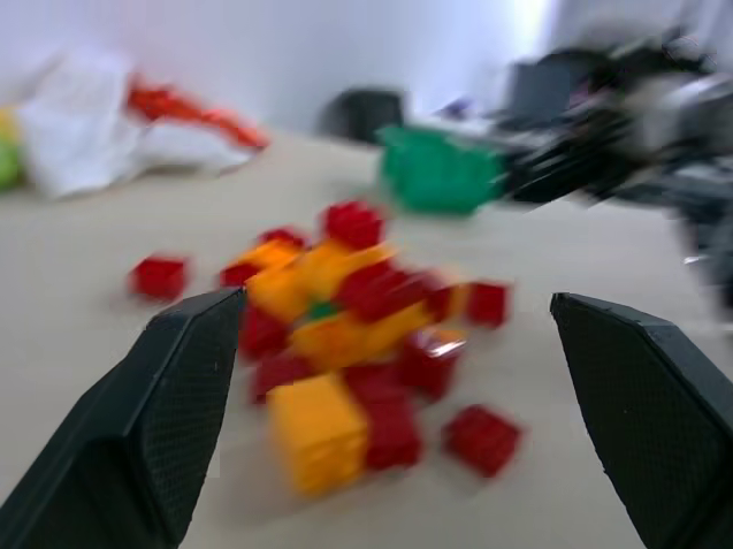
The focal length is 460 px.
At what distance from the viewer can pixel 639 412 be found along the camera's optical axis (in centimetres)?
7.1

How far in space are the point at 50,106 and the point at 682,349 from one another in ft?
2.30

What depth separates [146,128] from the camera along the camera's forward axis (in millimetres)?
617

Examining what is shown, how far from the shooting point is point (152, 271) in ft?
1.05

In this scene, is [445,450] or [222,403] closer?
[222,403]

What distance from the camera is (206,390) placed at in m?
0.08

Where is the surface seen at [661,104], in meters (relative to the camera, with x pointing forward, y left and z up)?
(0.273, -0.180, 0.104)

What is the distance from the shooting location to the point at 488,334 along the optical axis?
1.086 feet

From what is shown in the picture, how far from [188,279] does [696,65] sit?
382 mm

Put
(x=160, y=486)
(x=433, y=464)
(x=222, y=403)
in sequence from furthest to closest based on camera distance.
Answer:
(x=433, y=464) > (x=222, y=403) > (x=160, y=486)

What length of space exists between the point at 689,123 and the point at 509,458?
23.1cm

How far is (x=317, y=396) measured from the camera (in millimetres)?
205

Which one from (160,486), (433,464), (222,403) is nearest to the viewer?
(160,486)

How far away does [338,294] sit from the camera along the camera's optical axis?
10.34 inches

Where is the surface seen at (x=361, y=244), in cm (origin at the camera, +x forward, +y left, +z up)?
(28.8, 0.3, 1.9)

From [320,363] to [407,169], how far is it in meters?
0.36

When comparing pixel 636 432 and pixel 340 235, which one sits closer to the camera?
pixel 636 432

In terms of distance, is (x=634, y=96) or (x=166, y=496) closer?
(x=166, y=496)

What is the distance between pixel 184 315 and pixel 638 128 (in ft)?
1.00

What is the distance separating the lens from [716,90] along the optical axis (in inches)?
10.60

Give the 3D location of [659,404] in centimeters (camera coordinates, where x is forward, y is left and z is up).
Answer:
(6.6, -4.3, -1.9)

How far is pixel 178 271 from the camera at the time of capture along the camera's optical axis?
329 millimetres

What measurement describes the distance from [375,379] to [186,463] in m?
0.18
